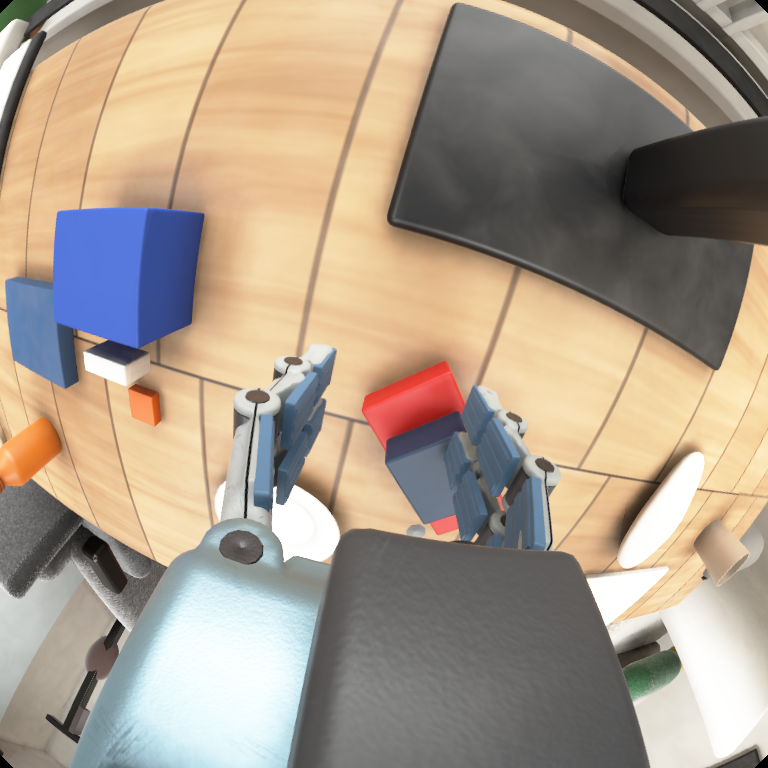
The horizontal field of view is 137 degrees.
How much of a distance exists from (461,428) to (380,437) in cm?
5.5

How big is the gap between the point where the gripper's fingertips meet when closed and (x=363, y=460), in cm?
9.9

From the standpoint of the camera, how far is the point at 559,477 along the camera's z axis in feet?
0.306

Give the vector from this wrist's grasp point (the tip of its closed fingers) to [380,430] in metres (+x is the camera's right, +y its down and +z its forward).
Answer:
(-0.007, 0.010, 0.053)

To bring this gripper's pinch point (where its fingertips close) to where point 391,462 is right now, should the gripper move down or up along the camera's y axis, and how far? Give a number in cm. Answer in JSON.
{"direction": "down", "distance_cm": 2.5}

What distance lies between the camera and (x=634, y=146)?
0.124m

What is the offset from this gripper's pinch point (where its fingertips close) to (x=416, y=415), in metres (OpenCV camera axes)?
(0.016, 0.000, 0.048)

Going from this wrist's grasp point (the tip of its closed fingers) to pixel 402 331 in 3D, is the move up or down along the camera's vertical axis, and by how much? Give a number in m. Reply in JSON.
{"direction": "up", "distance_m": 0.052}

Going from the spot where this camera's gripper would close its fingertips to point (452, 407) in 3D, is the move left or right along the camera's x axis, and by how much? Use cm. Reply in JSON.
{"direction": "right", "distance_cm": 3.7}

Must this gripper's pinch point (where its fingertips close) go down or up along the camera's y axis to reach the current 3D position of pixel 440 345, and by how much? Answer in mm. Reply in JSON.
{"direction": "up", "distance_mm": 44}

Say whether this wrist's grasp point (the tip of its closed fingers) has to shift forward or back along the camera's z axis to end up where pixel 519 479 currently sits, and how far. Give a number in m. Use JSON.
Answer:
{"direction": "back", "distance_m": 0.049}

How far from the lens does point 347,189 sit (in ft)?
0.542

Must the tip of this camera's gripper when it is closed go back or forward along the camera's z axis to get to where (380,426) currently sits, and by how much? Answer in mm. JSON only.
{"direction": "forward", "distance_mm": 52}

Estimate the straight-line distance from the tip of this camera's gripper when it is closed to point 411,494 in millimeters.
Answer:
64

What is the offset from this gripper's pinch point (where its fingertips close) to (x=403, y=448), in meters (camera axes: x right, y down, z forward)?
(0.007, 0.018, 0.035)

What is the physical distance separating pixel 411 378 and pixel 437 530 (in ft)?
0.418

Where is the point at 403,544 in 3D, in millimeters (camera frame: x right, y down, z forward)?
(2, 16, 30)

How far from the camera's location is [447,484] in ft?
0.604

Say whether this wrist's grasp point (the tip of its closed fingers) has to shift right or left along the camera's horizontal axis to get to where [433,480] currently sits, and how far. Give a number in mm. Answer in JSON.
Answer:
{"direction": "right", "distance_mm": 25}

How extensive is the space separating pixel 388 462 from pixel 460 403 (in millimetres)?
56
